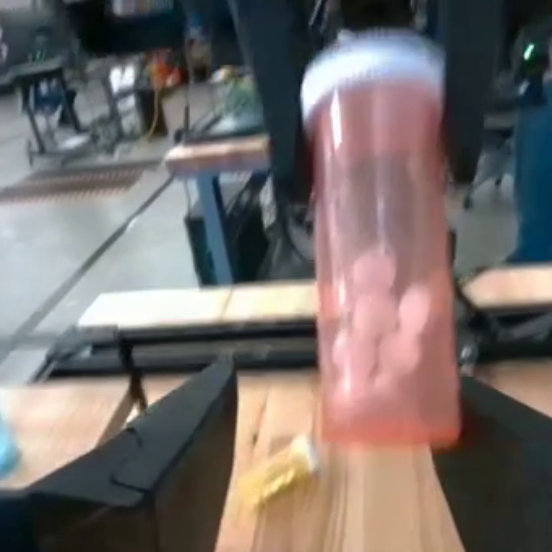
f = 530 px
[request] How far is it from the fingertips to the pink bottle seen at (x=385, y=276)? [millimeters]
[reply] Measured from the fingertips, the pink bottle seen at (x=385, y=276) is 27 millimeters away.
